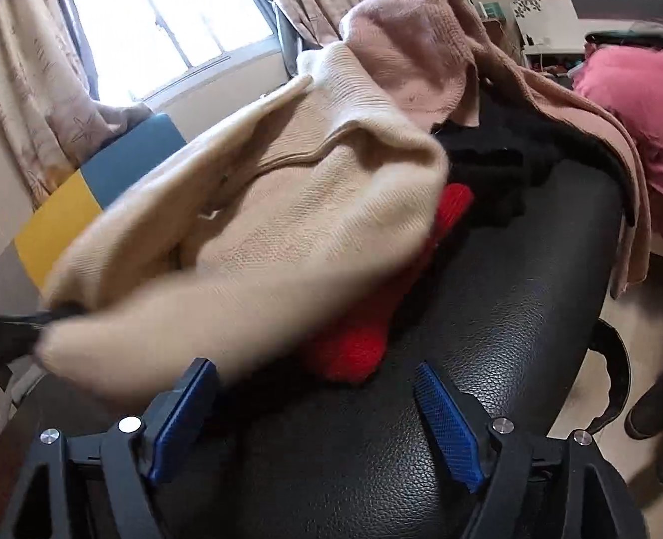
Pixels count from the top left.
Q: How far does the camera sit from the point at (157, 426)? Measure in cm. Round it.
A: 7
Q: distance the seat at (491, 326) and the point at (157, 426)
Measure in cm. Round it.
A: 17
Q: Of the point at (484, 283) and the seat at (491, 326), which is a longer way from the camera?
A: point at (484, 283)
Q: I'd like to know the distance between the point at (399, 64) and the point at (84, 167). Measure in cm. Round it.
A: 112
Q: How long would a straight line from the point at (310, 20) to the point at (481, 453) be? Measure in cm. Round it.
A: 174
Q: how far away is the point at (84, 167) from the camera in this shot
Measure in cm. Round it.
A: 81
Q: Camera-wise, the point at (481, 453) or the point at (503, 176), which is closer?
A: point at (481, 453)
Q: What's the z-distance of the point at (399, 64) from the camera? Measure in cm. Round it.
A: 25
